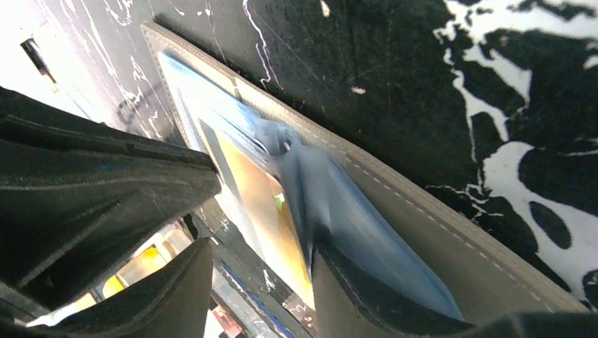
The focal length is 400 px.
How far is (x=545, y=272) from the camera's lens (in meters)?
0.077

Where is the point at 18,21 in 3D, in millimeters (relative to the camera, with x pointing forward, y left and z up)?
(473, 352, 186)

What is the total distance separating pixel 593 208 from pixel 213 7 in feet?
0.317

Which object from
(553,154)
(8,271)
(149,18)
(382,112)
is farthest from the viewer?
(149,18)

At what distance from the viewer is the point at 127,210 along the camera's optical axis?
0.139m

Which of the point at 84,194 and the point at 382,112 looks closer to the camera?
the point at 382,112

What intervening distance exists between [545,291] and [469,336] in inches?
1.83

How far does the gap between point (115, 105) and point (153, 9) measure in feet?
0.670

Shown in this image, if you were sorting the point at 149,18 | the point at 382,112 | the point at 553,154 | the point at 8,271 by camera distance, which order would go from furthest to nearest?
the point at 149,18, the point at 8,271, the point at 382,112, the point at 553,154

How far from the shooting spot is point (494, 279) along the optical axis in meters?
0.085

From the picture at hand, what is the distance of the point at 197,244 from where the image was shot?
0.419 feet

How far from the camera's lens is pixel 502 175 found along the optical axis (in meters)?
0.072

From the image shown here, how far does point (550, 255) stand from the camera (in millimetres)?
74

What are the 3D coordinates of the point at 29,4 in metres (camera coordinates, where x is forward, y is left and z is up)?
(0.328, 0.233, 0.143)

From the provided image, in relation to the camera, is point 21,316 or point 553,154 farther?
point 21,316

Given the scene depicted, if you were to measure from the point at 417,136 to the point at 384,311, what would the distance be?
0.035 meters

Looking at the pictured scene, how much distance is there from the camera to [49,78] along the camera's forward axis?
61.8 cm

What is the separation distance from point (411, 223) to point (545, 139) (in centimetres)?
3.9

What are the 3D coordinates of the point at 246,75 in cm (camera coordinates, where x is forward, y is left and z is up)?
(11.8, 1.6, 2.8)

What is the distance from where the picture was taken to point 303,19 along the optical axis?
8.5 cm

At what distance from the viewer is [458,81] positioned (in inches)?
2.62

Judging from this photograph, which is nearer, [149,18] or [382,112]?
[382,112]
